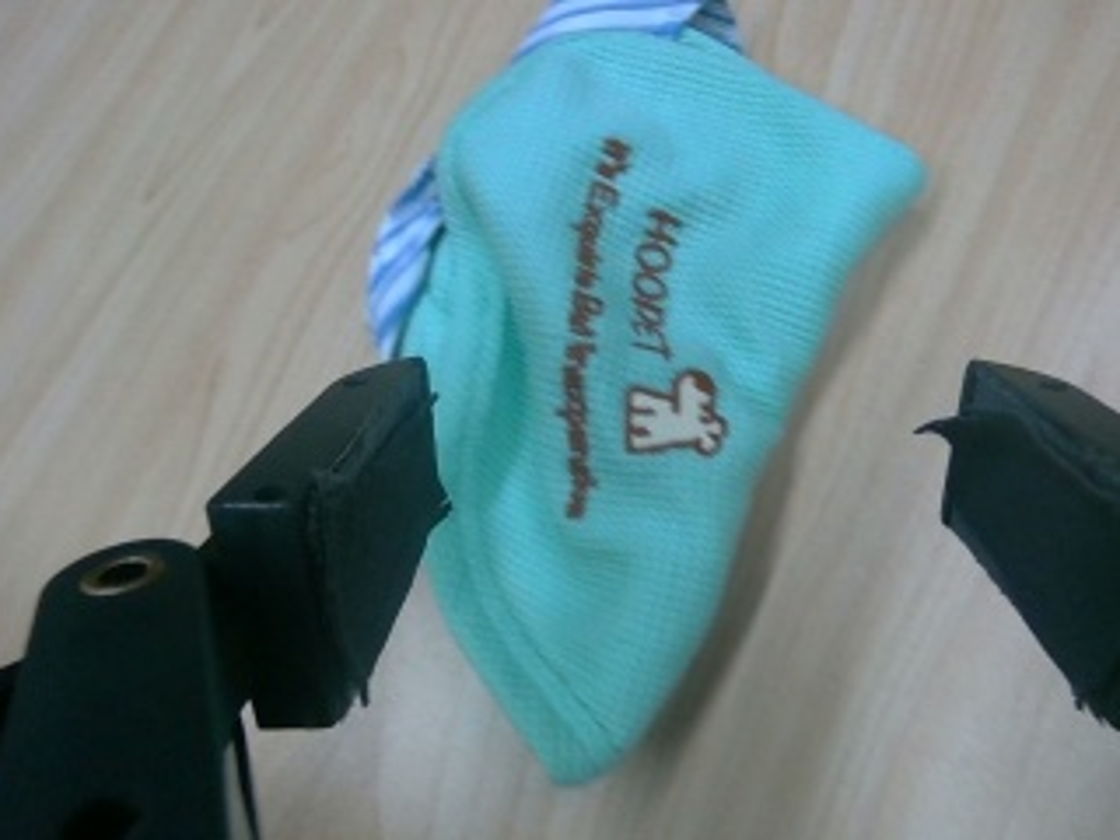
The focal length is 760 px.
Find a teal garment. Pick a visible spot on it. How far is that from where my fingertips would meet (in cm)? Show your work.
Where the fingertips would meet: pixel (705, 434), depth ≈ 11.2 cm
Teal garment: pixel (631, 351), depth ≈ 17.5 cm
Ahead = object depth - fingertip depth = 17.5 - 11.2 = 6.3 cm
Right of the fingertips ≈ -1.1 cm
Down from the fingertips ≈ -1.8 cm
Straight-line distance = sqrt(ahead^2 + right^2 + down^2) = sqrt(6.3^2 + (-1.1)^2 + (-1.8)^2) = 6.6 cm
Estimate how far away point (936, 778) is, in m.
0.17
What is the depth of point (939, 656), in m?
0.17
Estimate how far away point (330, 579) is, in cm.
7.4
